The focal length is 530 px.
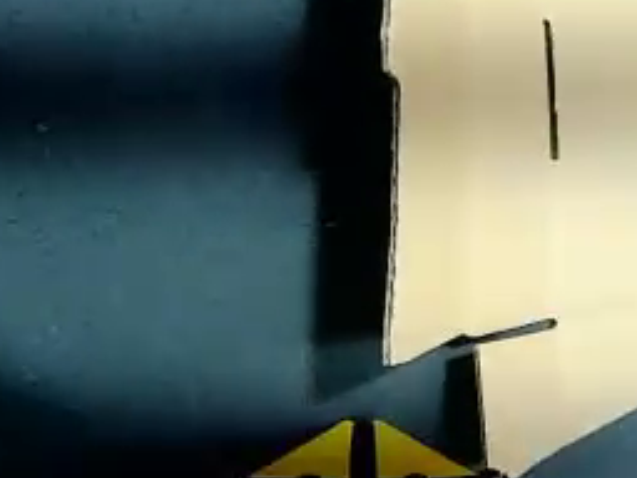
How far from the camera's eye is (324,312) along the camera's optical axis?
0.102 m

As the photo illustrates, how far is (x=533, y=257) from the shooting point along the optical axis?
5.25 inches

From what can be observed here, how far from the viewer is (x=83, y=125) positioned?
0.078 metres

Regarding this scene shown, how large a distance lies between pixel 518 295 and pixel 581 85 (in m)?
0.074

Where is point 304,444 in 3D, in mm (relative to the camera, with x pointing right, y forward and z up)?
(-3, 95, -39)

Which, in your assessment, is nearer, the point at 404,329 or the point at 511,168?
the point at 404,329

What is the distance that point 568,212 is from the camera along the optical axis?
143 mm

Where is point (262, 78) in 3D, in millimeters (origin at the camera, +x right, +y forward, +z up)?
(-11, 95, 30)

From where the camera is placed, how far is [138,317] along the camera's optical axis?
84 mm

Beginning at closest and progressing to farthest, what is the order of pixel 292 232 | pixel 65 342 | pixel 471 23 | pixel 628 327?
pixel 65 342, pixel 292 232, pixel 471 23, pixel 628 327

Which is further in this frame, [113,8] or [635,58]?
[635,58]

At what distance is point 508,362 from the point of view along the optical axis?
122 mm

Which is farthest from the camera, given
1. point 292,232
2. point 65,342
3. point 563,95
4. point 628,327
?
point 628,327

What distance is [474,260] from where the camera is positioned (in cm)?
11.8

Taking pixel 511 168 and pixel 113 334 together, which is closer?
pixel 113 334

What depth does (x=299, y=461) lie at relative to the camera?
0.286 feet

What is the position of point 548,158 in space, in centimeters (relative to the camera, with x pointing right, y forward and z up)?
(6.5, 13.8, 2.3)

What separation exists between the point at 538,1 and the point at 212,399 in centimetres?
14.0

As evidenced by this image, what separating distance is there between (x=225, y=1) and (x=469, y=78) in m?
0.059

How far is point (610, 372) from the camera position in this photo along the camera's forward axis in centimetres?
15.6

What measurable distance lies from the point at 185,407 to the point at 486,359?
0.227 feet
